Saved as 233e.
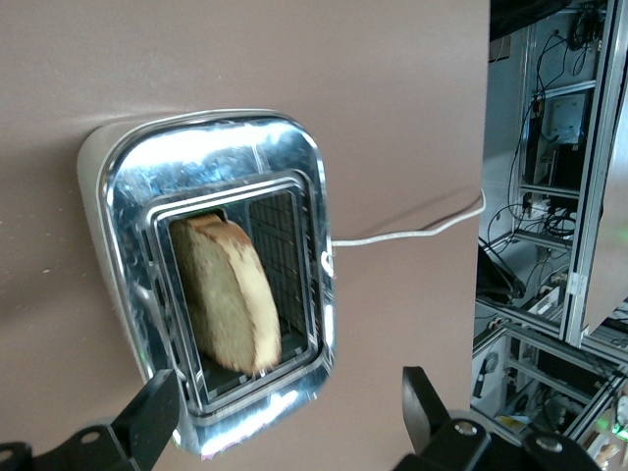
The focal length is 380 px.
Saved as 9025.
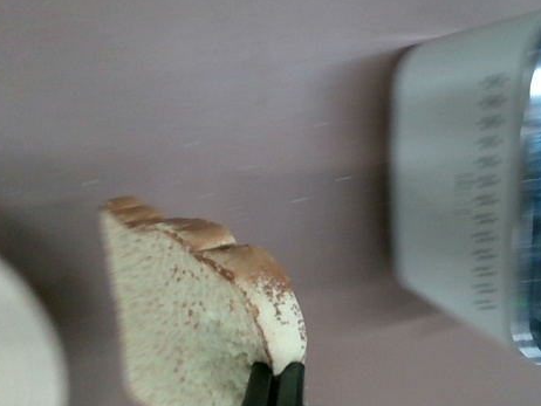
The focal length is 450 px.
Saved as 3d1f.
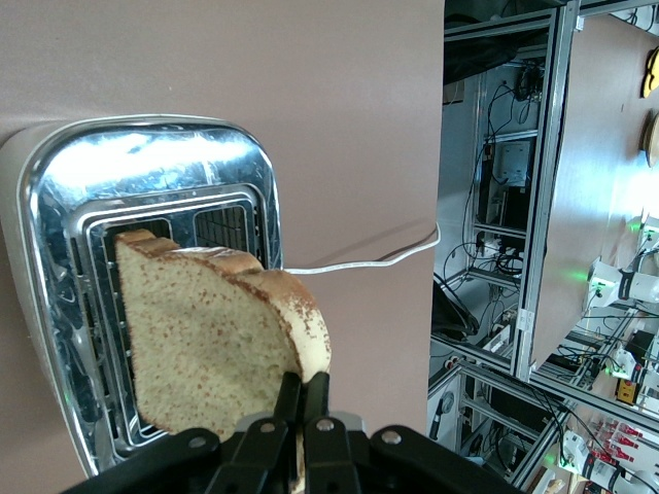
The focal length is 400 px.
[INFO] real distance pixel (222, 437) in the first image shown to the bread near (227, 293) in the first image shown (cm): 13
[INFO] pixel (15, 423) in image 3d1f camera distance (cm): 36
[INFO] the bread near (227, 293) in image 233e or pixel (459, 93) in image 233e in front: bread near (227, 293) in image 233e
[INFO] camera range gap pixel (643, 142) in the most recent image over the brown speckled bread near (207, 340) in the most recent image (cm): 178
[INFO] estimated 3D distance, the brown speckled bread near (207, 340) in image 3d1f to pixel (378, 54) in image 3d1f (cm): 53
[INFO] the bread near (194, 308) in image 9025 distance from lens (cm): 16
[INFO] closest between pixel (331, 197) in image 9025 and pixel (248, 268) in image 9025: pixel (248, 268) in image 9025
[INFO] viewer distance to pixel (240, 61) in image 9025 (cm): 38
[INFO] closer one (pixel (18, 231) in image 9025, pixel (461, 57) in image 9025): pixel (461, 57) in image 9025
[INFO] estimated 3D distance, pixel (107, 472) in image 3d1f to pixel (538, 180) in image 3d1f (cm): 137
